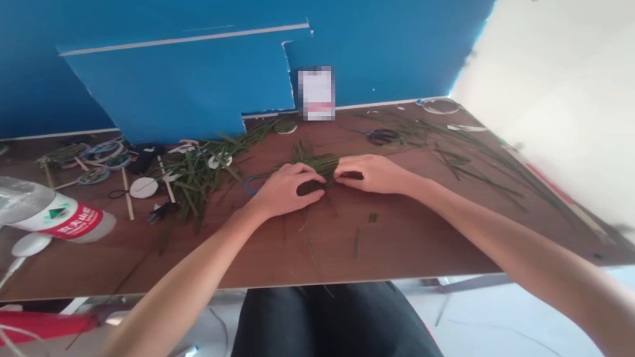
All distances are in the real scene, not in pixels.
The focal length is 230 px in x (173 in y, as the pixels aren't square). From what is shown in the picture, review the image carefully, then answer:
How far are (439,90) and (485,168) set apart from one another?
12.15 inches

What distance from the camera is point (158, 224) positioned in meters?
0.397

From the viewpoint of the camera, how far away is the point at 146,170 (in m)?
0.480

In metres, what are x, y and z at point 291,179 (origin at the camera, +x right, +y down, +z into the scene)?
(-0.043, 0.001, 0.379)

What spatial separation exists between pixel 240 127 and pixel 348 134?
0.258 meters

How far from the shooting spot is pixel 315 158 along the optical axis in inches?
18.66

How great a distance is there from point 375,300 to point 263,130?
0.517m

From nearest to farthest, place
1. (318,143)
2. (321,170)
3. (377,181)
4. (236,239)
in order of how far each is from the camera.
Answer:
(236,239), (377,181), (321,170), (318,143)

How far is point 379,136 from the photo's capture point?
1.651 feet

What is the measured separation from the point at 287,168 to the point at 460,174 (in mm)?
309

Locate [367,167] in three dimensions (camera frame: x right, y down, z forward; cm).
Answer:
(7.8, -2.5, 36.4)

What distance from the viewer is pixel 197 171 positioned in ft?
1.502

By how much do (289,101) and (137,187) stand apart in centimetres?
38.1

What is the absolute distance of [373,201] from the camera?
39.9cm

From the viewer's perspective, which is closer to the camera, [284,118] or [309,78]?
[309,78]

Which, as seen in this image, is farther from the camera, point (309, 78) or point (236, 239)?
point (309, 78)

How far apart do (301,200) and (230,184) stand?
0.160 meters

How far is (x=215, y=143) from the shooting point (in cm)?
51.0

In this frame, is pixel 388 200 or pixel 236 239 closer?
pixel 236 239

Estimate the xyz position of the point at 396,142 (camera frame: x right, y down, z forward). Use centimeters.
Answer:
(16.9, -10.4, 48.7)

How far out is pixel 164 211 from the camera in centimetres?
41.0

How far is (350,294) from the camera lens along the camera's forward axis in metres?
0.492

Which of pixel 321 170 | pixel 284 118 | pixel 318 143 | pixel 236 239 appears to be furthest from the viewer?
pixel 284 118
